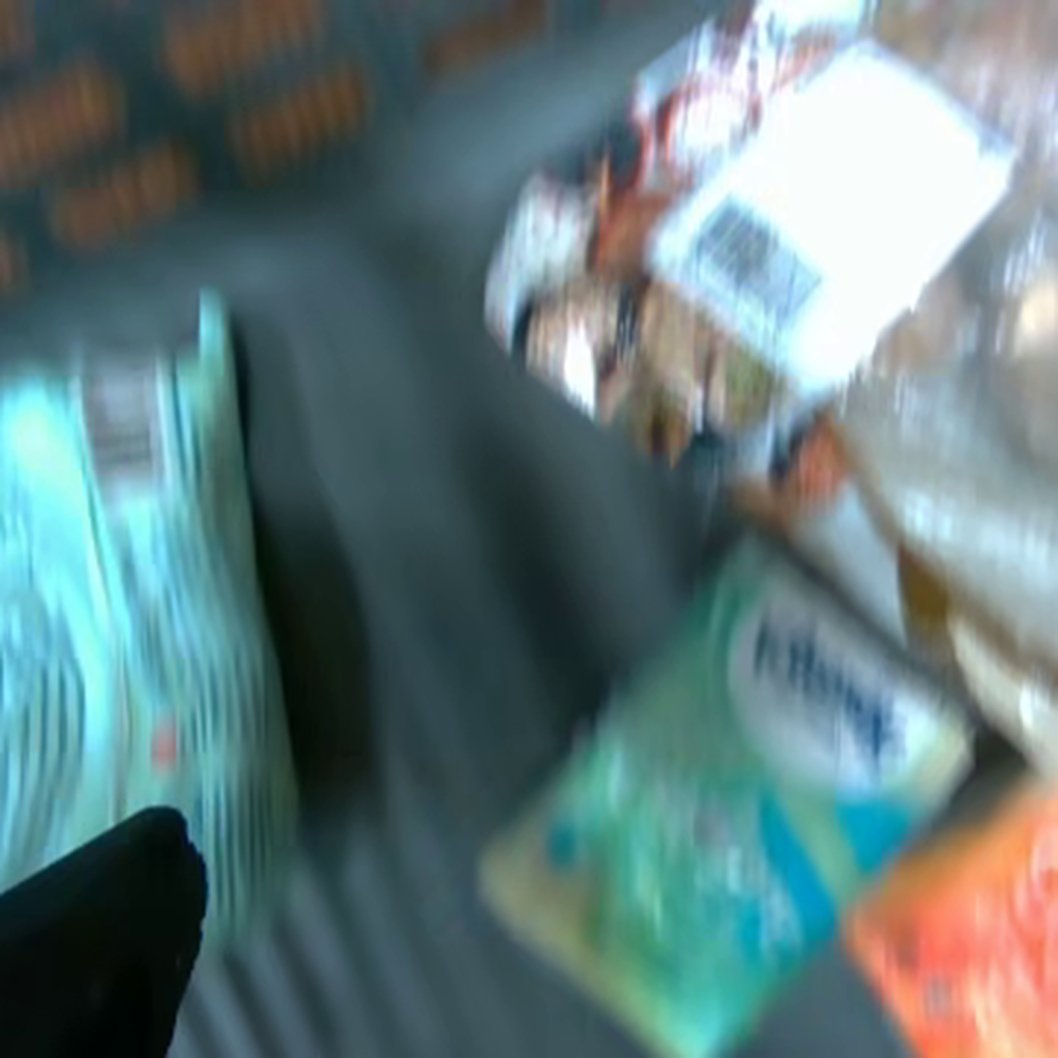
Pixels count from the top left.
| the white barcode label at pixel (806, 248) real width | 2 inches |
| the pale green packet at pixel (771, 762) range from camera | 6 inches |
